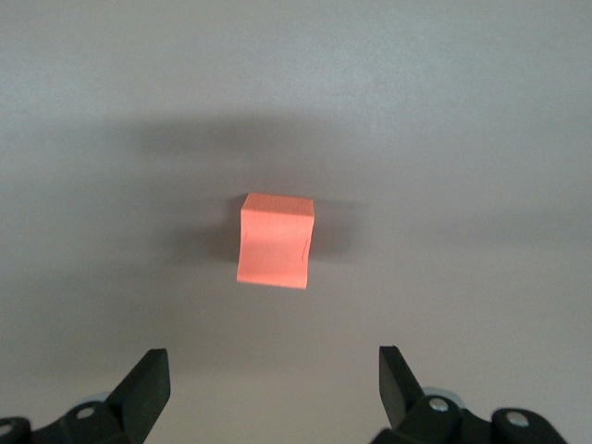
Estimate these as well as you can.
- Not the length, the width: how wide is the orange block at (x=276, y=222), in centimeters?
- Looks like 5.5 centimeters.
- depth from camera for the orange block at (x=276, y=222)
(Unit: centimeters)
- I'd estimate 29.1 centimeters.
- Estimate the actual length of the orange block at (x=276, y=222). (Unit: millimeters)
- Approximately 78 millimeters.
